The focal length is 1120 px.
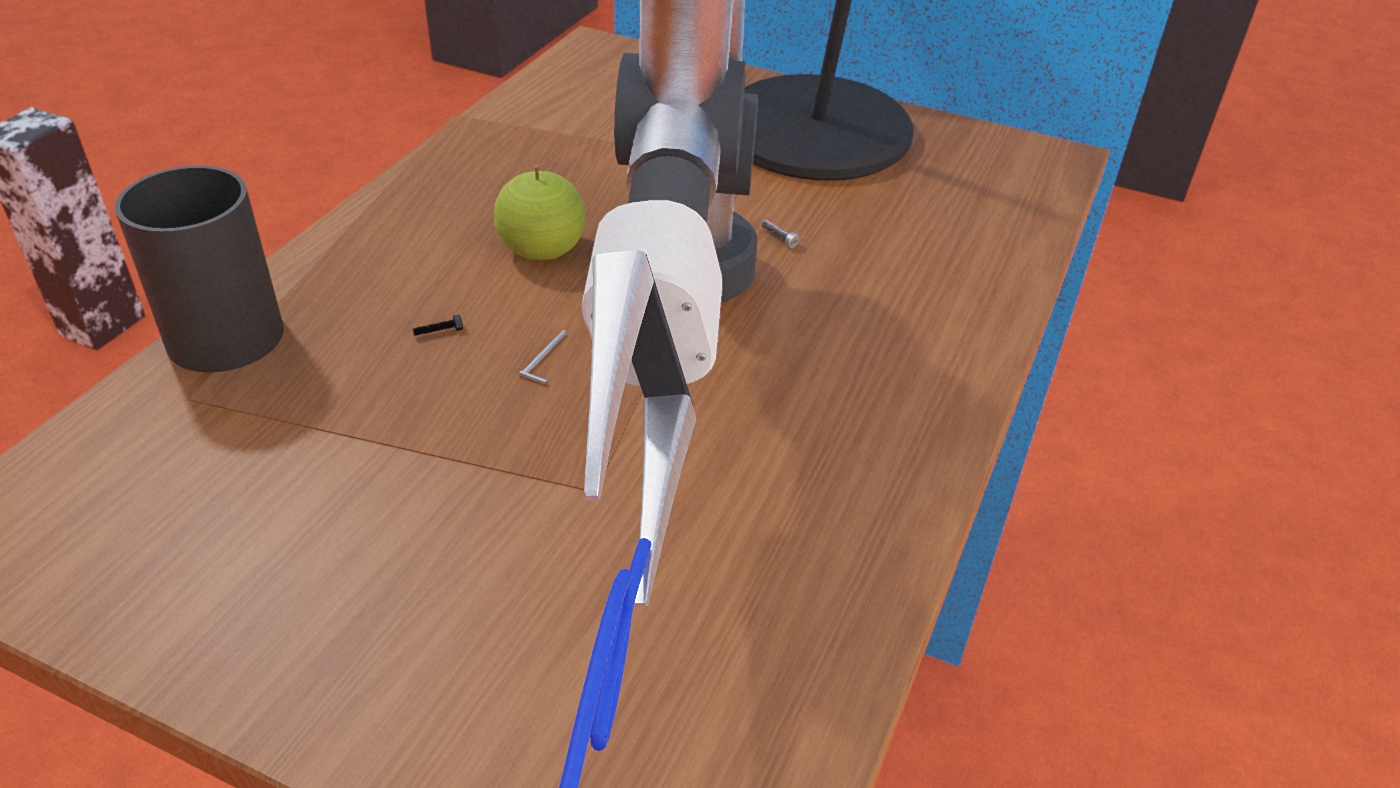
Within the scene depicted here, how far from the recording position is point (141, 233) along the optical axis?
0.640 m

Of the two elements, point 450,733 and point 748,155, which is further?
point 748,155

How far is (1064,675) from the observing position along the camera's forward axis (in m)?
1.606

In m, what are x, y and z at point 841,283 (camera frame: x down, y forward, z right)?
(-0.080, 0.804, 0.102)

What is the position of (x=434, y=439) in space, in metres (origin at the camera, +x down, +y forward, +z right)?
(0.027, 0.669, -0.159)

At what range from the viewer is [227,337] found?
27.32 inches

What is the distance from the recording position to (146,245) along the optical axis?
2.117ft

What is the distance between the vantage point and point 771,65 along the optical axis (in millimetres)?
1161

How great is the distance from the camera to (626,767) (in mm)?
514

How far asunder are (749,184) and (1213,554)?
4.545 feet

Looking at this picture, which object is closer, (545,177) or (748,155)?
(748,155)

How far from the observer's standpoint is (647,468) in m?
0.534

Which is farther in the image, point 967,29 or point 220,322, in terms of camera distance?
point 967,29

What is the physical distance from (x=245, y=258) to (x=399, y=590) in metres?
0.238

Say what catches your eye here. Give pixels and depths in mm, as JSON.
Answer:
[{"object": "mug", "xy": [201, 266], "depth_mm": 657}]

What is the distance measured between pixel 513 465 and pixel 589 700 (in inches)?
10.70

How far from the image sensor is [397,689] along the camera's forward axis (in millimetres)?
541

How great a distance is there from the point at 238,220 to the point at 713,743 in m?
0.410
